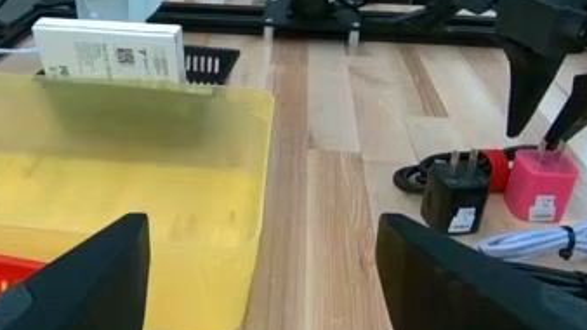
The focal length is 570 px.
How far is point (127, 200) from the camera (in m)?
0.400
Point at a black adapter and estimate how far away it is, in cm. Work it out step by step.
Location: (457, 188)
Opposite edges: (427, 186), (486, 197)
Size in pixels = sqrt((486 - 427)**2 + (197 - 186)**2) = 60 px
True size ~ 3.7 cm
Depth = focal length * true size / size in pixels = 570 * 3.7 / 60 = 35.1 cm
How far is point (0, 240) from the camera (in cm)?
26.5
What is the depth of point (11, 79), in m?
0.435
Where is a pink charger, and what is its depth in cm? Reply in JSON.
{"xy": [546, 172], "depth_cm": 37.1}
